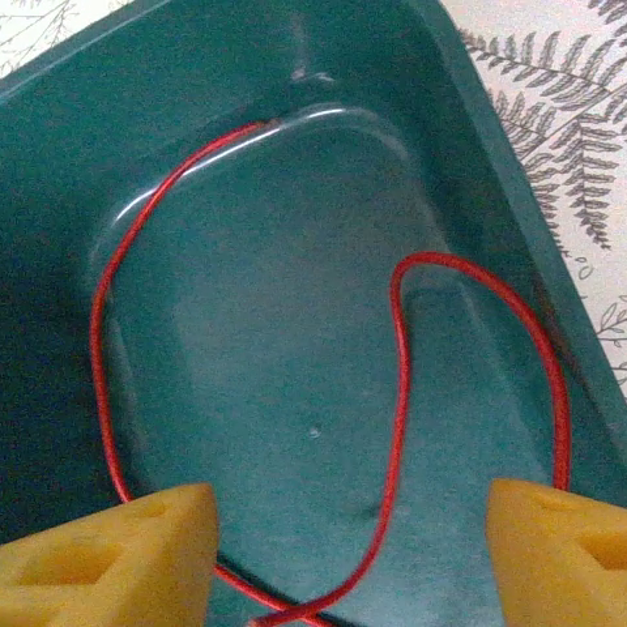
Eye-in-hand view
From the tips of the fingers, how far forward along the approach axis is the teal tray @ (29,196)?
Answer: 3.9 in from the fingertips.
How much left-right adjustment before the fingers are lined up with the teal tray @ (29,196)?
Answer: Should be 4.2 in left.
wrist view, how much up or down to line the jaws with the teal tray @ (29,196)?
Answer: I'd say 1.4 in up.
